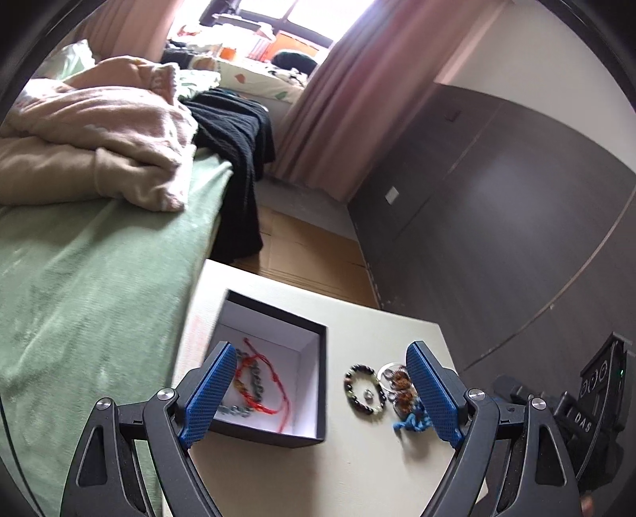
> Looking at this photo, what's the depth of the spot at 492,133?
71.5 centimeters.
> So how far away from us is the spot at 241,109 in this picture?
79.8 centimeters.
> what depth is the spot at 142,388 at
15.6 centimeters, roughly.
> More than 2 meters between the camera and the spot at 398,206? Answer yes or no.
no
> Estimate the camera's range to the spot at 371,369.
29.4 centimeters from the camera.
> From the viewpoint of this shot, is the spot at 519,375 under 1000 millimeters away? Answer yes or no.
yes
